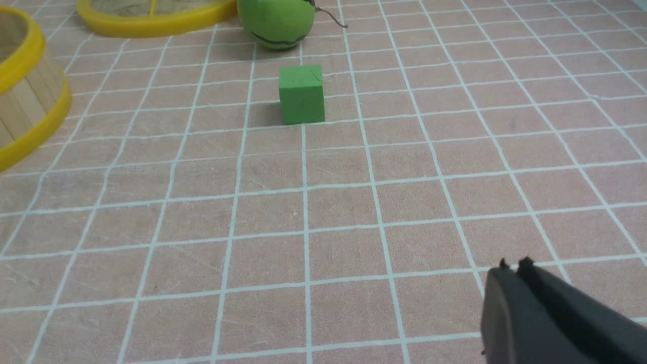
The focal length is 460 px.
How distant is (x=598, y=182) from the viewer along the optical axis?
12.16 inches

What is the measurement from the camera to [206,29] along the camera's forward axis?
0.527 meters

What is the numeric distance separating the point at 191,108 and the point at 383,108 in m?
0.169

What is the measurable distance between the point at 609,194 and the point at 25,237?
15.11 inches

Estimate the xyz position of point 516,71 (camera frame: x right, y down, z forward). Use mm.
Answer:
(167, -109, 421)

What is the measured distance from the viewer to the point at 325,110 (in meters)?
0.392

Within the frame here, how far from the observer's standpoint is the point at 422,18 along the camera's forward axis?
0.515 metres

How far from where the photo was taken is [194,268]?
0.276 meters

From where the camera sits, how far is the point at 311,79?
366 mm

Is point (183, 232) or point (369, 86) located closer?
point (183, 232)

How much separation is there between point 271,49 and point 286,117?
139 mm

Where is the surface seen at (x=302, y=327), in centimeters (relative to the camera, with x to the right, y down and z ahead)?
(-1.6, 7.2, 24.3)

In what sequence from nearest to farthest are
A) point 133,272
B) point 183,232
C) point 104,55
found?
point 133,272 → point 183,232 → point 104,55

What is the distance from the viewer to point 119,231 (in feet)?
0.990

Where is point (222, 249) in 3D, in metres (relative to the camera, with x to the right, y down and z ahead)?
(-0.068, 0.037, 0.285)

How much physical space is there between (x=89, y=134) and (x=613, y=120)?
16.60 inches

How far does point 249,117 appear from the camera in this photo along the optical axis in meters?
0.391

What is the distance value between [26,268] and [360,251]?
0.676 feet

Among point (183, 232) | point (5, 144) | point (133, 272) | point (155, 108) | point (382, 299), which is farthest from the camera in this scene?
point (155, 108)

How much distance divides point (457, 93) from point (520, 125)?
0.064 metres

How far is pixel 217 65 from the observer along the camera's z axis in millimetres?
461

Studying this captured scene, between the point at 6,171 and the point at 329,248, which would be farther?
the point at 6,171

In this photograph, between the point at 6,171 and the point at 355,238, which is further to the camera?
the point at 6,171
